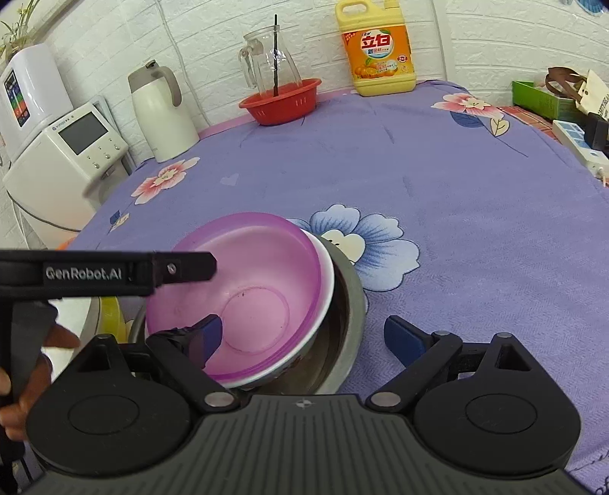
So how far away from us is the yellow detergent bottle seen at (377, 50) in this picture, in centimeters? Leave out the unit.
47.7

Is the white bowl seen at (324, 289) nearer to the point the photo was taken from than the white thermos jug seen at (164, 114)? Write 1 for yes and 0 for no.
1

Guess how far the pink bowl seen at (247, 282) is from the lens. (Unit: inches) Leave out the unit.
6.7

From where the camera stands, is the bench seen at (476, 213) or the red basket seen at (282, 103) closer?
bench

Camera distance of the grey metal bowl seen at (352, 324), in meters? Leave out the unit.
0.111

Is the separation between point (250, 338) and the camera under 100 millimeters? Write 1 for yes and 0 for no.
0

